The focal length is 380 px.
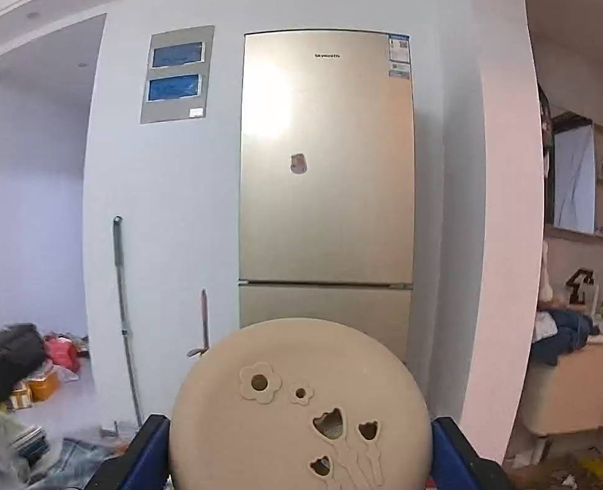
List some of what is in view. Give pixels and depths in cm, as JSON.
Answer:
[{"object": "gold fridge", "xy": [326, 177], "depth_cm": 110.6}, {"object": "round beige disc", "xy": [298, 443], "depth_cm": 9.3}, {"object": "mop", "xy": [122, 307], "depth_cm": 167.6}, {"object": "washbasin cabinet", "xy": [589, 382], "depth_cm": 111.1}]

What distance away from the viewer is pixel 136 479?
7.4 cm

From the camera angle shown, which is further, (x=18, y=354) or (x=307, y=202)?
(x=307, y=202)

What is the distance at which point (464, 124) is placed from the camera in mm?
1339

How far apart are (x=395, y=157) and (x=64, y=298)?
321.3 cm

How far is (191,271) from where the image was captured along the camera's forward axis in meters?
1.66

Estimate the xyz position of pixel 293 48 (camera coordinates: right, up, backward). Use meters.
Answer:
(-0.023, 0.632, -1.099)

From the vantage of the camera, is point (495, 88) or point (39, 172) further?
point (39, 172)

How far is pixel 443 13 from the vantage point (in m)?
1.46

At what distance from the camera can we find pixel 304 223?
1112mm

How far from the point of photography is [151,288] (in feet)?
5.49

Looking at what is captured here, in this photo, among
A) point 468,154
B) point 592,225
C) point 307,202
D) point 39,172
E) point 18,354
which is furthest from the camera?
point 39,172

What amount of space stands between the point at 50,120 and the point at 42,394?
2351mm

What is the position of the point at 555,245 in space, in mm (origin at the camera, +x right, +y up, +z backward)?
(1202, 53, -1523)

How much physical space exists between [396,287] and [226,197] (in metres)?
0.88

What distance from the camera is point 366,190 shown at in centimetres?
110.1

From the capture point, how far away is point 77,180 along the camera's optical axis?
10.556 ft

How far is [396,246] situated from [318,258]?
0.762ft
